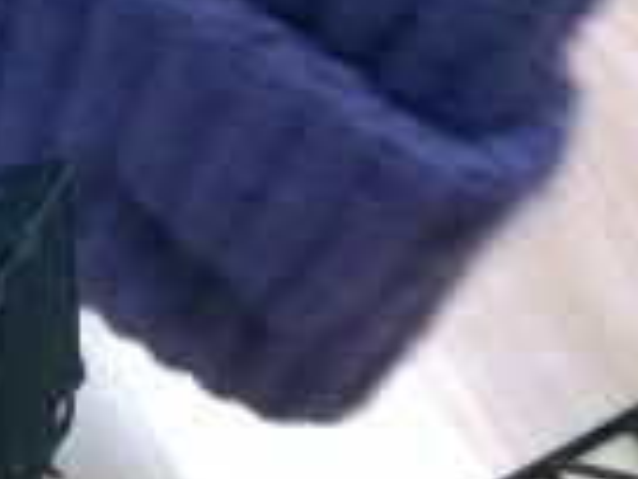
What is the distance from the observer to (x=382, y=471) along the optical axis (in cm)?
28.5

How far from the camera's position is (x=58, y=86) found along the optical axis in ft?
0.423

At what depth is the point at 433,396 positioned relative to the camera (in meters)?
0.296

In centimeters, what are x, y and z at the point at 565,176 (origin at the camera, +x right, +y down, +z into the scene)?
(8.0, -2.1, 33.7)

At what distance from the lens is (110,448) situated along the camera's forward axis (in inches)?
11.21

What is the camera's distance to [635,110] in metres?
0.351

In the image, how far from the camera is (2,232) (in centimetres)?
8.2

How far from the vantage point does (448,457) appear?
0.943 feet

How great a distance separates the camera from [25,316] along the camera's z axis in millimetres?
83

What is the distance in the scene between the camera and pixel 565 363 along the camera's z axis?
0.303 metres
